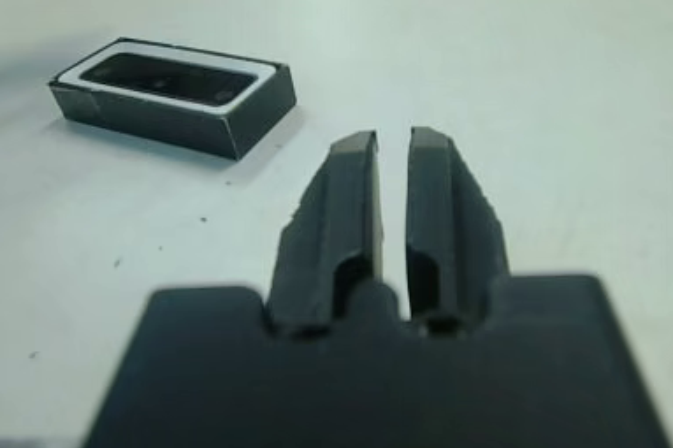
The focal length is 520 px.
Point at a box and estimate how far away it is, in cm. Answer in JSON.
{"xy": [209, 102], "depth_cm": 22.2}
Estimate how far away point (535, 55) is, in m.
0.28
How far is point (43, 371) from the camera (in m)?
0.15
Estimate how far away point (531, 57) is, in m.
0.28
